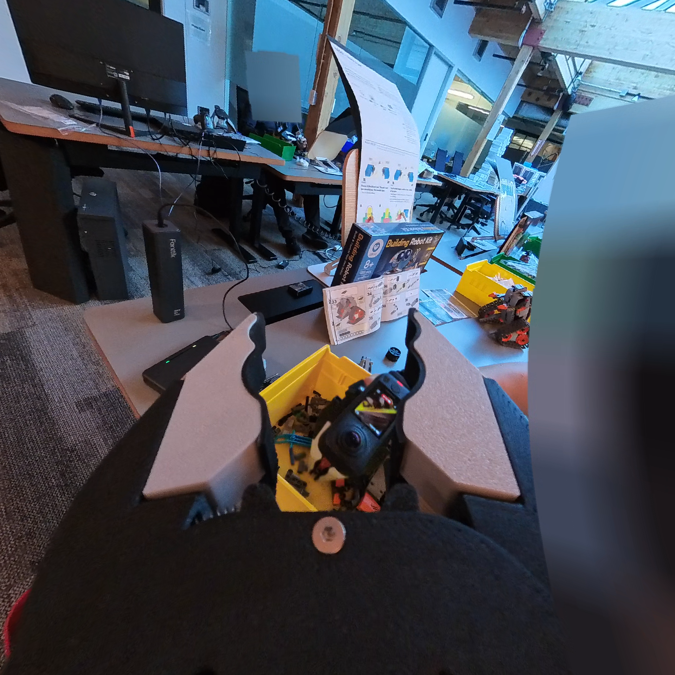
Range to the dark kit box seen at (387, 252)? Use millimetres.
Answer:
653 millimetres from the camera.
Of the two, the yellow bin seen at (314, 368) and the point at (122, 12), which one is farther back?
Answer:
The point at (122, 12) is farther.
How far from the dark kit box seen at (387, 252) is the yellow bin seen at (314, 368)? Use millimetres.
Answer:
About 350 millimetres.
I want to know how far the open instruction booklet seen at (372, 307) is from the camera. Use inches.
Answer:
I'd say 26.7 inches.
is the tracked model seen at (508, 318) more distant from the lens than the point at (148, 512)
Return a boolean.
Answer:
true
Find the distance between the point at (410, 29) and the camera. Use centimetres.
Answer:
Around 477.1 centimetres.
